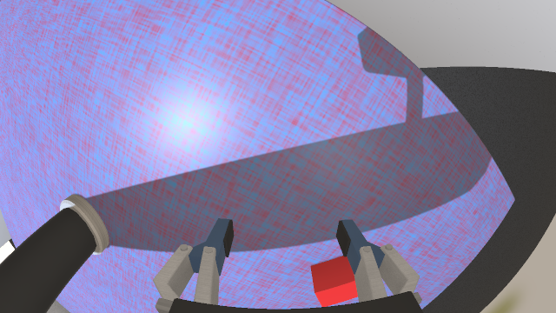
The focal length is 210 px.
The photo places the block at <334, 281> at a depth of 7 inches.
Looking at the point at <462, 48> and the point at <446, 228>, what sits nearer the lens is the point at <446, 228>.
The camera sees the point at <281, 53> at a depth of 6 inches.
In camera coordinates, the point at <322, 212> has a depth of 7 inches.
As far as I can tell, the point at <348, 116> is 6 inches from the camera.
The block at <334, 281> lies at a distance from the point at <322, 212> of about 3 inches.
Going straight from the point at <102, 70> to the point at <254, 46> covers 6 inches.
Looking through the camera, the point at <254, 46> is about 6 inches away.
